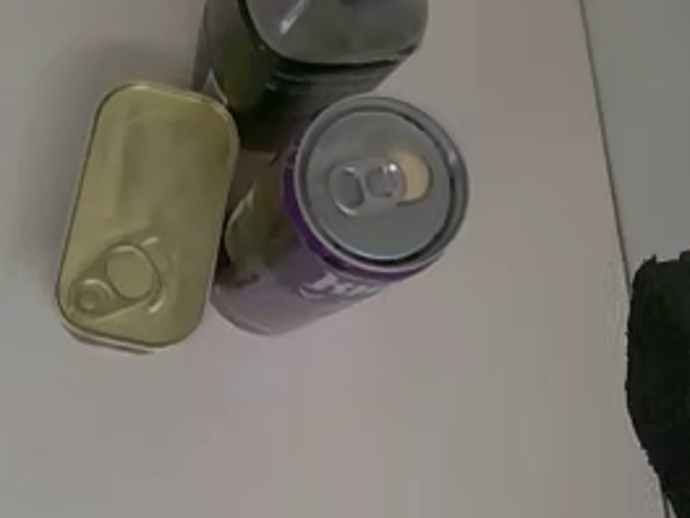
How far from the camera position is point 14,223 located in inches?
16.42

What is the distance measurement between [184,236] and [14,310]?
0.261 ft

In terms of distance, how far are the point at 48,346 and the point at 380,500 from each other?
0.152m

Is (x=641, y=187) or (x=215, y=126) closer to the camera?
(x=215, y=126)

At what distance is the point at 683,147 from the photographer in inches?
17.99

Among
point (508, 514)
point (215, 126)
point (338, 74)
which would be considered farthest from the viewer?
point (508, 514)

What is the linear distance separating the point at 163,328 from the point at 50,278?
2.59 inches

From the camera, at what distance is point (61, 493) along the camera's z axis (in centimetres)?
40.3

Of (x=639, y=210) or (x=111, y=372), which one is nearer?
(x=111, y=372)

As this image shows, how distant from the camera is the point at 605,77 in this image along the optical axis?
1.667ft

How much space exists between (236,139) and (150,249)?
55 mm

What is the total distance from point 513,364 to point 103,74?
0.223 m

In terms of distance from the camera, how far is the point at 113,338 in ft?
1.232

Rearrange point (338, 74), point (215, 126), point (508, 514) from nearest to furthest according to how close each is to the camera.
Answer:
point (338, 74) < point (215, 126) < point (508, 514)

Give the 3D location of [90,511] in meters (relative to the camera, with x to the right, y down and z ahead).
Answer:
(-0.099, 0.098, 0.405)

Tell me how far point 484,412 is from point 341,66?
0.187 meters

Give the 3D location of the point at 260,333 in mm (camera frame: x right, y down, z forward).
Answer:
(-36, 31, 438)

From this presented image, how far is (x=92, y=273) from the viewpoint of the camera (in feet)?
1.240

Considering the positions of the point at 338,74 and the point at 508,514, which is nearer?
the point at 338,74

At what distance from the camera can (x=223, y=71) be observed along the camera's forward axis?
381 millimetres

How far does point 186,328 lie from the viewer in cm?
38.3

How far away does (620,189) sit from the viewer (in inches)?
19.80

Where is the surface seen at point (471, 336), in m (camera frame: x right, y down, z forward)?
(0.057, 0.034, 0.467)
